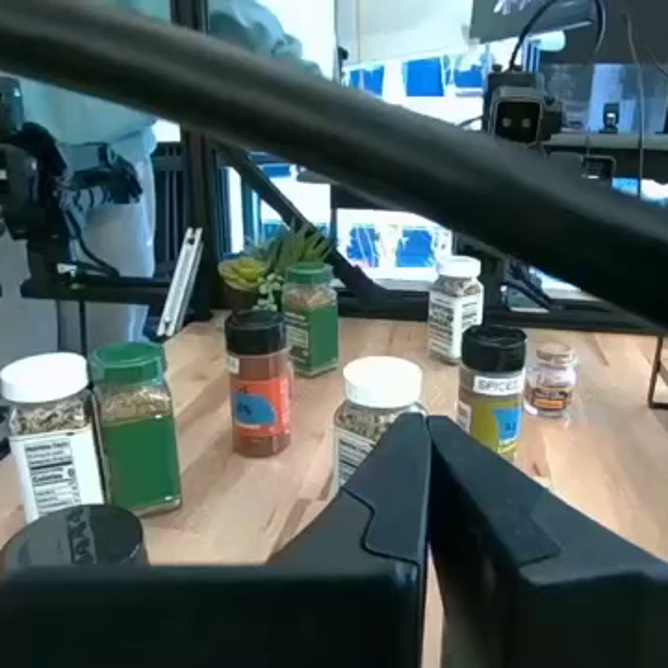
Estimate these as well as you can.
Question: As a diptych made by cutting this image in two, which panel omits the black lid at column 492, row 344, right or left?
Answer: left

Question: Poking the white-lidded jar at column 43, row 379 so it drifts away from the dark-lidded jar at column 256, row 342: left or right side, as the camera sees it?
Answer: right

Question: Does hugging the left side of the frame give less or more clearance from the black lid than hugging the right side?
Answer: more

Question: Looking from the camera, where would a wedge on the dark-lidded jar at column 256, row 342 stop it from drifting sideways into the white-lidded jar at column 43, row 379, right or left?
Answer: left

